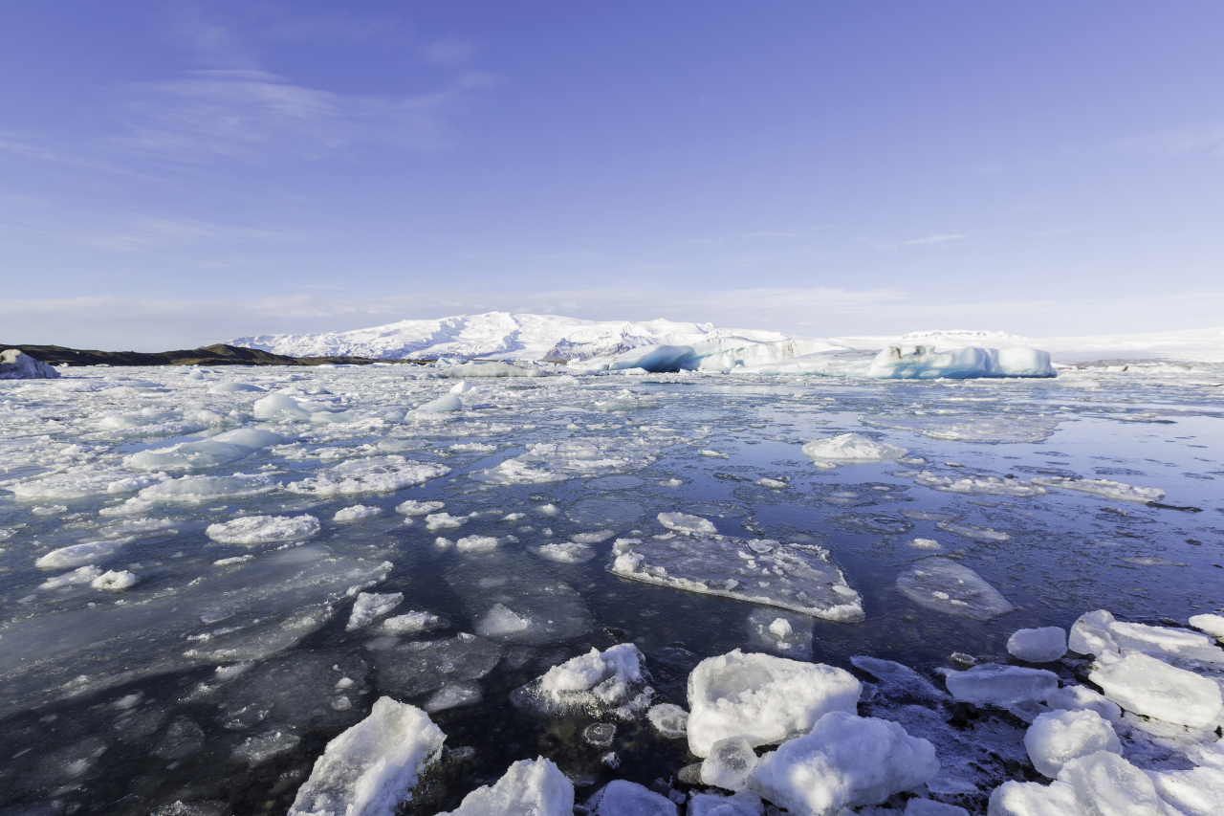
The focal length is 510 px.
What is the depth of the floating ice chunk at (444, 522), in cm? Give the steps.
Opposite edges: (426, 522), (469, 517)
Actual span ~ 29.4 cm
Span in the image = sqrt((469 - 426)**2 + (522 - 517)**2) = 43 px
Depth = focal length * actual span / span in the image = 510 * 29.4 / 43 = 348.7 cm
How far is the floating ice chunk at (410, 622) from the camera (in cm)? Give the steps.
Opposite edges: (383, 629), (437, 616)
Actual span ~ 23.8 cm
Span in the image = sqrt((437 - 383)**2 + (629 - 616)**2) = 56 px
Depth = focal length * actual span / span in the image = 510 * 23.8 / 56 = 216.8 cm
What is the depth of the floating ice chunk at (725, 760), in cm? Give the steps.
Opposite edges: (701, 763), (756, 763)
Actual span ~ 14.8 cm
Span in the image = 756 - 701 = 55 px
Depth = focal length * actual span / span in the image = 510 * 14.8 / 55 = 137.2 cm
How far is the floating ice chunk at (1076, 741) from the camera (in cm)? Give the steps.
Opposite edges: (1027, 753), (1110, 723)
Actual span ~ 23.7 cm
Span in the image = sqrt((1110 - 1027)**2 + (753 - 723)**2) = 88 px
Depth = focal length * actual span / span in the image = 510 * 23.7 / 88 = 137.4 cm
